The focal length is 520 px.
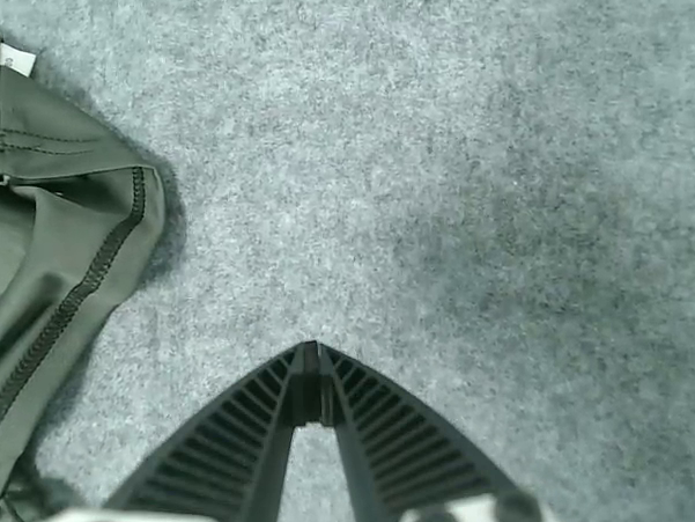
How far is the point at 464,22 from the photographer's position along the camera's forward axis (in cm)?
21.0

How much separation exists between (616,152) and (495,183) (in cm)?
4.5

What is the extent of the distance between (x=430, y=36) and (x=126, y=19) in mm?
133

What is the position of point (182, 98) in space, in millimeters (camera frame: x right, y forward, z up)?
(-70, 223, 69)

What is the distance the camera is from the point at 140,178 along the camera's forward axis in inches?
8.53

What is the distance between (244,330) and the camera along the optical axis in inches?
8.28

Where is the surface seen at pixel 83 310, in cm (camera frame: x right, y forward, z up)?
(-10.7, 21.3, -2.0)

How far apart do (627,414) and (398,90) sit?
14.9 centimetres

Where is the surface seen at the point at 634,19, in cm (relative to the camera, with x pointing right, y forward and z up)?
(10.9, 19.9, 9.2)

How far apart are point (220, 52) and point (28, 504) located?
0.646ft

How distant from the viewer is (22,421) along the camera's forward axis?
196 mm

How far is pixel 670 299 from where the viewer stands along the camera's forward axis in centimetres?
18.8

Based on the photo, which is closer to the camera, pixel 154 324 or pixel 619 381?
pixel 619 381

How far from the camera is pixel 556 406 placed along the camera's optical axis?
19.0 centimetres

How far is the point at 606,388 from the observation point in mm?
189

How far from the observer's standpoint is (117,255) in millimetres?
192

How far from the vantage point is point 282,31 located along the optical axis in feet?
0.726

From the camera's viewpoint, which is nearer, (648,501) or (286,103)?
(648,501)

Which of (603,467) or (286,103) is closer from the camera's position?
(603,467)

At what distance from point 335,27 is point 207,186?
0.085 metres

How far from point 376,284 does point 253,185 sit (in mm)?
65
